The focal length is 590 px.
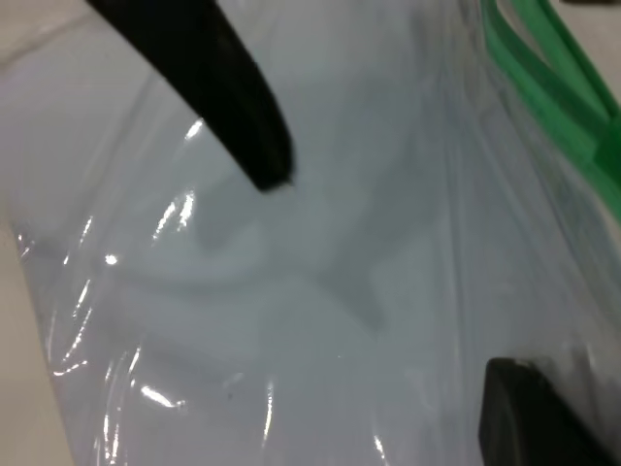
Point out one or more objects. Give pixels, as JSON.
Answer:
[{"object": "zipper", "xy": [543, 87]}, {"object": "bag", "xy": [340, 292]}]

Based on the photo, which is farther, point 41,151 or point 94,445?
point 41,151

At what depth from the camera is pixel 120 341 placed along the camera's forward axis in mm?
234

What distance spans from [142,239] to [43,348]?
0.190 ft

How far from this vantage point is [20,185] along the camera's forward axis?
269mm

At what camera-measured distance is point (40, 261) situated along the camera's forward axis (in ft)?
0.830

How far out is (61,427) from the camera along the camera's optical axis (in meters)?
0.227

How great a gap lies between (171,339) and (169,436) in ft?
0.116

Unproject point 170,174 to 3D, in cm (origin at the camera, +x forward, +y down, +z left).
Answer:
(25.5, -2.7, 5.8)

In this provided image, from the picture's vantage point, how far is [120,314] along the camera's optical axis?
0.238m

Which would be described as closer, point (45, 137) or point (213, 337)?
point (213, 337)

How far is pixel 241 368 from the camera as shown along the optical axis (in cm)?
21.1

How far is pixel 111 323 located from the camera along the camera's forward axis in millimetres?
237

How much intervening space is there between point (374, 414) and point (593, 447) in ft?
0.285

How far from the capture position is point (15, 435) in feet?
0.750

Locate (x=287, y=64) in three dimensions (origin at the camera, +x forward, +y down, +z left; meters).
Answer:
(0.257, -0.075, 0.008)

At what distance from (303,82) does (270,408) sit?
13.5 cm
